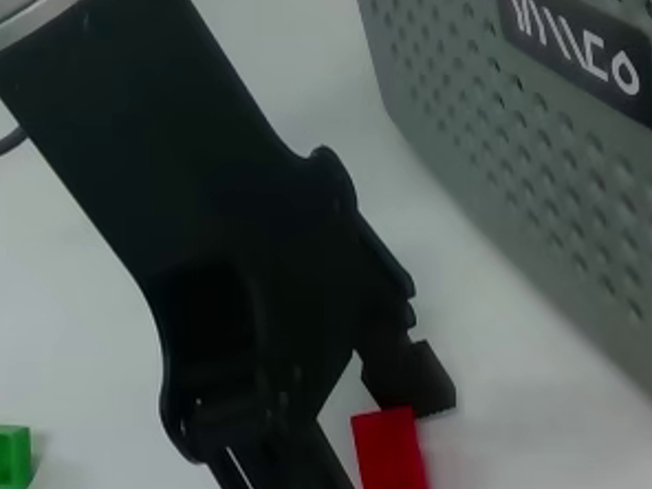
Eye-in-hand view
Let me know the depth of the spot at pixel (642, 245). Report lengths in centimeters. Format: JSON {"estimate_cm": 29.5}
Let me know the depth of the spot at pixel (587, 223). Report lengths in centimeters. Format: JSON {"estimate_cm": 31.6}
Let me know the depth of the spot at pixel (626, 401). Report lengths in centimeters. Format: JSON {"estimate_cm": 34.0}
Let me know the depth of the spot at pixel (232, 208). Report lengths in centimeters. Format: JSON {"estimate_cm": 25.4}
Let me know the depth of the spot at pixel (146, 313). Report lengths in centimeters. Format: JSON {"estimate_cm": 40.6}
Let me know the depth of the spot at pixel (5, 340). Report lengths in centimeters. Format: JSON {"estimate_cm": 41.1}
